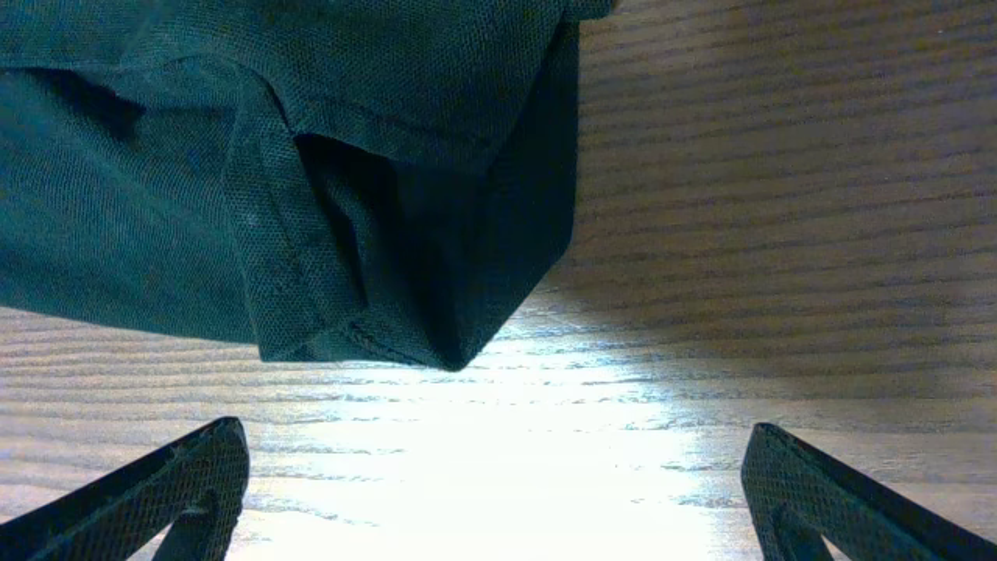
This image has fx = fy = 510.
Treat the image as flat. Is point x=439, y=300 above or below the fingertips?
above
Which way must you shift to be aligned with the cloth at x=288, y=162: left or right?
left
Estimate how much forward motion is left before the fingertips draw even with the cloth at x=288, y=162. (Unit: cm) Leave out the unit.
4.0
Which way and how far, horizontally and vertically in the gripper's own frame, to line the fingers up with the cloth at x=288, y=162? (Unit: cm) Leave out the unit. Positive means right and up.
-4.6, 4.8
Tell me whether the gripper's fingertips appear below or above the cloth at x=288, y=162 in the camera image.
below
